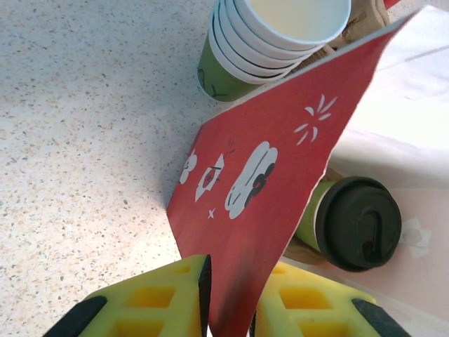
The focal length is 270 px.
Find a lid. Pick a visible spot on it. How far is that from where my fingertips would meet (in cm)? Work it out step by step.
Where the fingertips would meet: pixel (228, 268), depth ≈ 9.3 cm
Lid: pixel (359, 224), depth ≈ 24.0 cm
Ahead = object depth − fingertip depth = 24.0 − 9.3 = 14.7 cm
Right of the fingertips ≈ 11.8 cm
Down from the fingertips ≈ 1.5 cm
Distance = √(ahead² + right² + down²) = √(14.7² + 11.8² + 1.5²) = 18.9 cm
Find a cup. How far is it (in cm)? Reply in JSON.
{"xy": [302, 24], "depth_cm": 18.1}
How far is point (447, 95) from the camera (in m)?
0.125
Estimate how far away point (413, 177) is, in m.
0.241
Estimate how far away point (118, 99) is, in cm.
30.3
